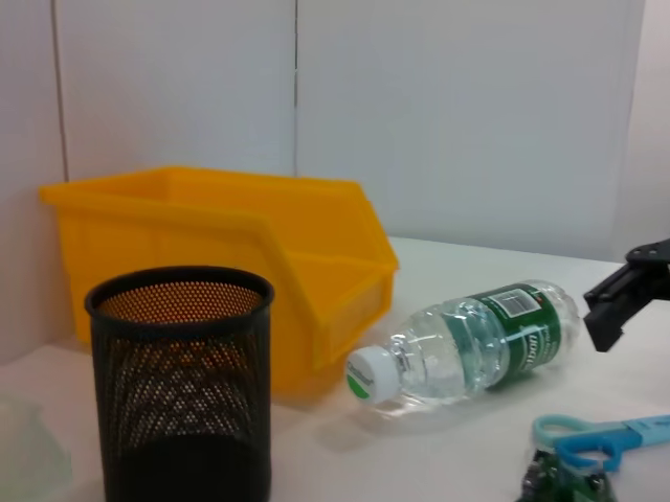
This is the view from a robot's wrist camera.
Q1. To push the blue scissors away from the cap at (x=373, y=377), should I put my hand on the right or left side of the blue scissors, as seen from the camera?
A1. Left.

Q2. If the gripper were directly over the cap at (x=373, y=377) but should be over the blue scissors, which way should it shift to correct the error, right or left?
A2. Right.

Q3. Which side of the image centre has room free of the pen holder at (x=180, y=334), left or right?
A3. Right.

